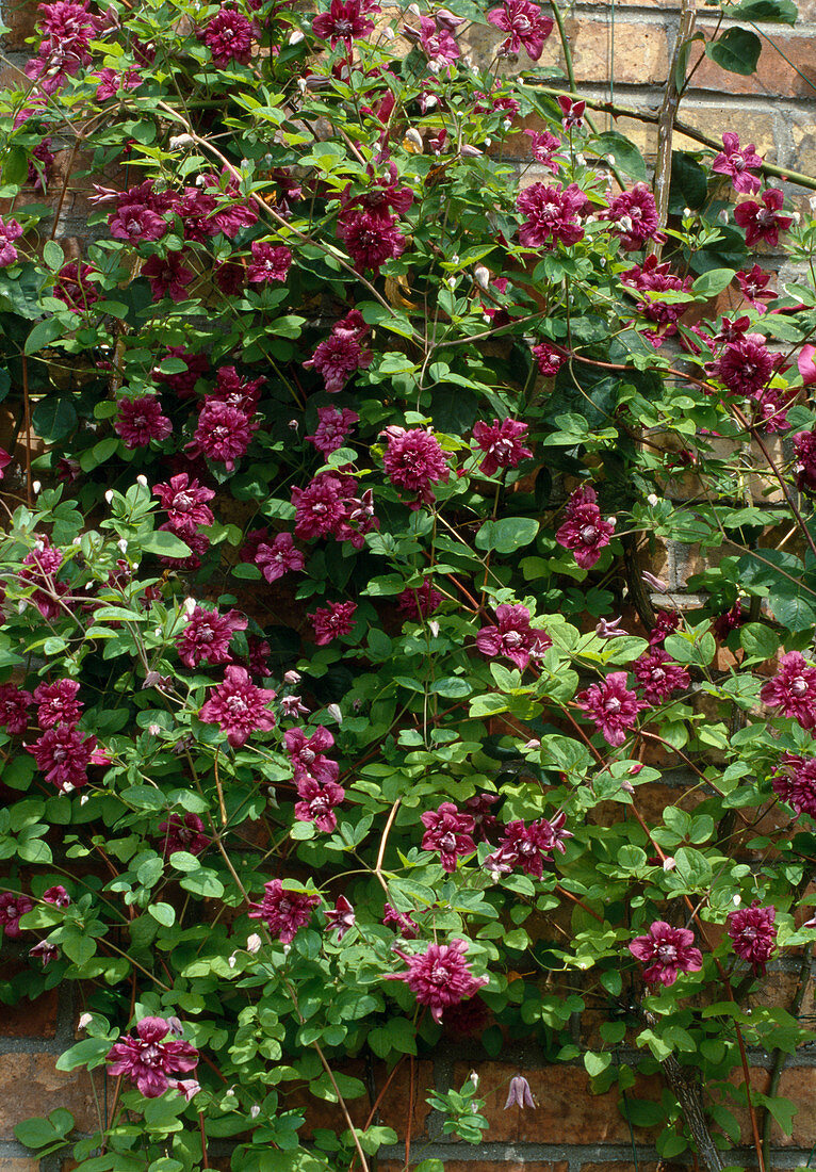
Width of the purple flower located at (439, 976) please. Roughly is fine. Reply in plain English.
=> To fit around the purple flower located at (439, 976), the fingers should spread 8 centimeters.
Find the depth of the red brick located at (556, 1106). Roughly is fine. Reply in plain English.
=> From the lens, the red brick located at (556, 1106) is about 128 centimeters away.
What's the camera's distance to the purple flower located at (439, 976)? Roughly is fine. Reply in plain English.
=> The estimated depth of the purple flower located at (439, 976) from the camera is 105 centimeters.
